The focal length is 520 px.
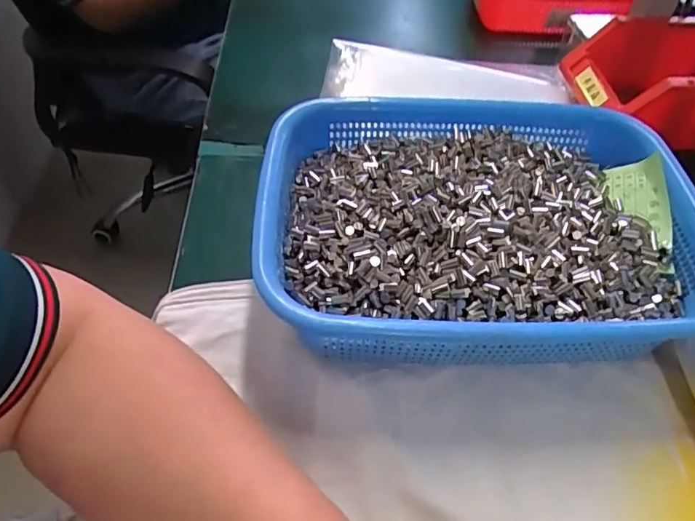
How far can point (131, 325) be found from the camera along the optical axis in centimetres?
27.2

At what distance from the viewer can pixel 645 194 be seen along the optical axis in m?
0.362

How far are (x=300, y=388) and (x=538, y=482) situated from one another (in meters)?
0.146

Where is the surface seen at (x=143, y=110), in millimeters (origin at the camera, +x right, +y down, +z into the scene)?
(-365, -270, 959)

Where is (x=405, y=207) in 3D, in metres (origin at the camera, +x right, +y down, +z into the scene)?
(0.039, -0.036, 0.348)

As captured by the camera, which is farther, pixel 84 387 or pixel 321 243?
pixel 321 243

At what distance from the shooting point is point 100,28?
2.604ft

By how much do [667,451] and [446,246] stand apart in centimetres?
17.7

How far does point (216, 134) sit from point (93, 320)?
0.255 meters

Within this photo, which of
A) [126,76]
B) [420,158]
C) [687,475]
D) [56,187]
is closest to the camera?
[687,475]

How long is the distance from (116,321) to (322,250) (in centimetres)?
12.5

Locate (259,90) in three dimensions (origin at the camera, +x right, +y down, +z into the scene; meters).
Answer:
(-0.102, -0.197, 0.614)

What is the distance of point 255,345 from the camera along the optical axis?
34.0 centimetres

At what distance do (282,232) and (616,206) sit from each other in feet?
0.767

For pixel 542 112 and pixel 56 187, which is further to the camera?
pixel 56 187

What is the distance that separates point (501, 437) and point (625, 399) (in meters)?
0.088

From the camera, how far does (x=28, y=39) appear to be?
87.1 cm

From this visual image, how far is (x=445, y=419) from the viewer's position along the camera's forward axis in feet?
1.010

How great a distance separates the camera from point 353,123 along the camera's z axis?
401 mm

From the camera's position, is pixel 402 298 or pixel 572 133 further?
pixel 572 133

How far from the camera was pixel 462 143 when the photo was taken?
0.395 meters

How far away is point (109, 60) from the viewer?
0.845 m

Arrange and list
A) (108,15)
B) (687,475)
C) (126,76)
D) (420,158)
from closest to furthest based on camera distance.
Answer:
(687,475) → (420,158) → (108,15) → (126,76)
